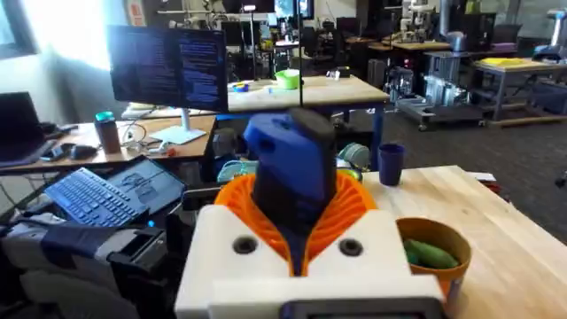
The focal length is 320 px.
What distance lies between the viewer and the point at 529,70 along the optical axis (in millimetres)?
3378

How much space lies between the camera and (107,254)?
1.157 ft

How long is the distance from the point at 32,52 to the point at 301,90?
208.9cm

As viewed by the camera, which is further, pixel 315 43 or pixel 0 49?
pixel 315 43

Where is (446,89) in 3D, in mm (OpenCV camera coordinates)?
(1900, -776, 3860)

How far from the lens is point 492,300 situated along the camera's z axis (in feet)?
1.71

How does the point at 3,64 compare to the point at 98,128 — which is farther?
the point at 3,64

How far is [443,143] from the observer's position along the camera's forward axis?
320.9 centimetres

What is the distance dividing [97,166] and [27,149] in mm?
418

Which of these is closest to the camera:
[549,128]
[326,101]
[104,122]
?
[104,122]

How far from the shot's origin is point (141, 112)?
192.3 cm

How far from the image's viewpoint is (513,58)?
3813mm

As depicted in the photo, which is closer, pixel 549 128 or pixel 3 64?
pixel 3 64

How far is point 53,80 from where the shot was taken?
2655 millimetres

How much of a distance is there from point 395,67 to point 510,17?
5.362ft

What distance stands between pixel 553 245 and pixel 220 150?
2.29 meters

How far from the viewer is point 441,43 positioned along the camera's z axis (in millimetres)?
4022

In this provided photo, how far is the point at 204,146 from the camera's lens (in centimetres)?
146.3

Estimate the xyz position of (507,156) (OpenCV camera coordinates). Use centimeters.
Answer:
(196.2, 1.3, 289.0)

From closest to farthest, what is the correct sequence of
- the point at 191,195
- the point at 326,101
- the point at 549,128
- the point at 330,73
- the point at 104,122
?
the point at 191,195 < the point at 104,122 < the point at 326,101 < the point at 330,73 < the point at 549,128

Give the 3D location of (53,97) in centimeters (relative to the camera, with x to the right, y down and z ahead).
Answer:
(-191.1, -47.4, 264.3)

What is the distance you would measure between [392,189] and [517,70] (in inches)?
135.37

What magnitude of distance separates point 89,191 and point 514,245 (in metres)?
0.99
